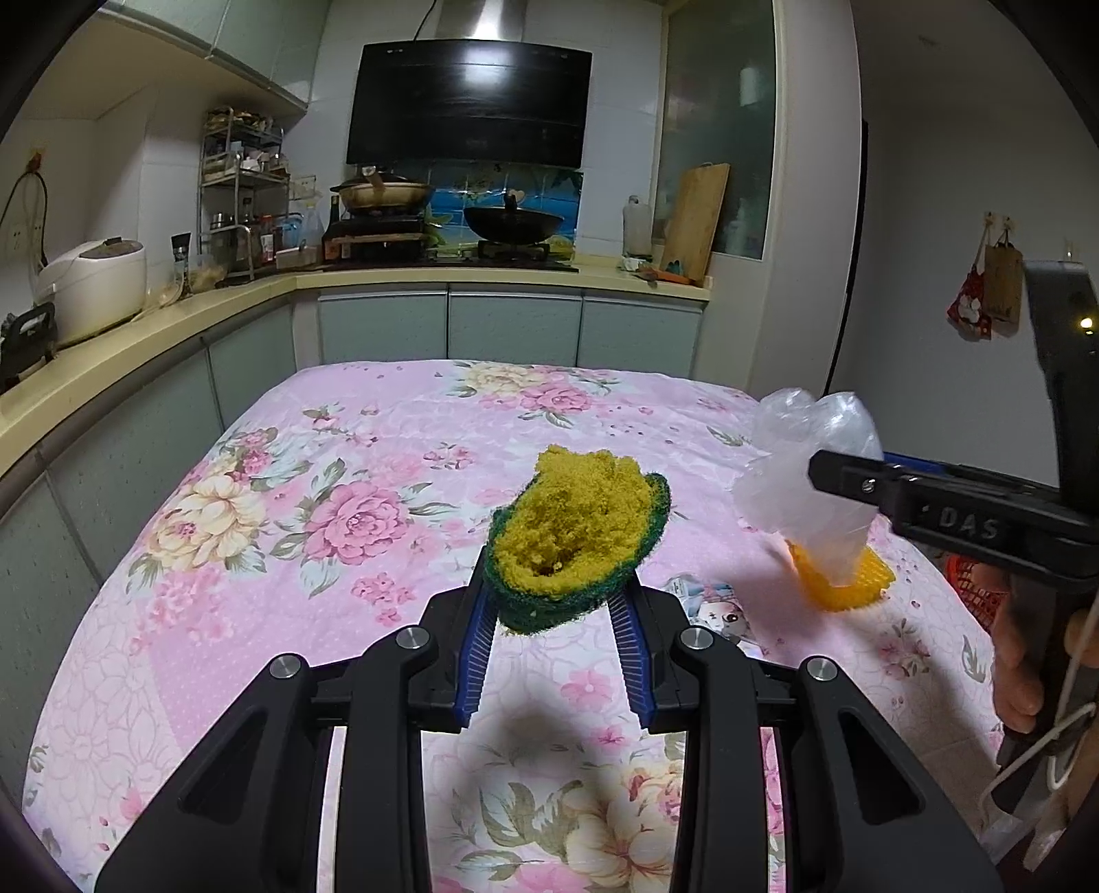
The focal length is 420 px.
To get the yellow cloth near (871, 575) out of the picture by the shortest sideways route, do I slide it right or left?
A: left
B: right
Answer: B
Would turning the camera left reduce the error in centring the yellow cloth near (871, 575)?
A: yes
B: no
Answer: B
